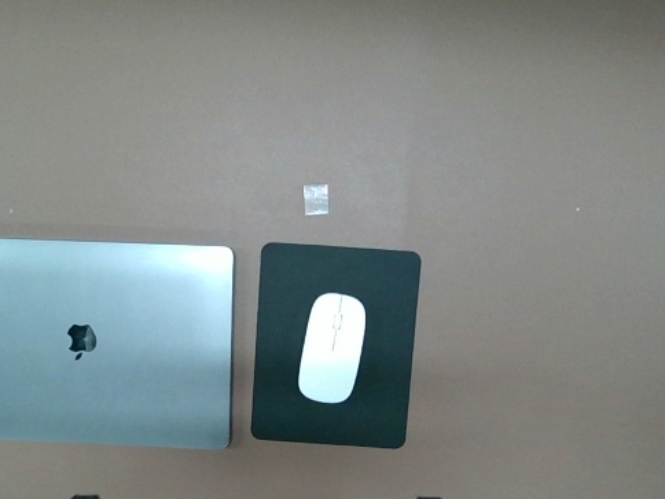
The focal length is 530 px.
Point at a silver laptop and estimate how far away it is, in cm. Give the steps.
Location: (76, 342)
Edges: (81, 442), (88, 243)
Size in pixels = √((88 - 81)² + (442 - 243)²) = 199 px
Actual size ≈ 21.0 cm
Distance from the camera = focal length × actual size / size in pixels = 530 × 21.0 / 199 = 55.9 cm
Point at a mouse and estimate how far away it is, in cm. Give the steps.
Location: (335, 323)
Edges: (323, 401), (342, 294)
Size in pixels = √((342 - 323)² + (401 - 294)²) = 109 px
Actual size ≈ 11.3 cm
Distance from the camera = focal length × actual size / size in pixels = 530 × 11.3 / 109 = 54.9 cm
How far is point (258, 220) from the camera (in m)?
0.543
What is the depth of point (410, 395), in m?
0.555
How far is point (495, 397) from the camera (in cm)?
55.2
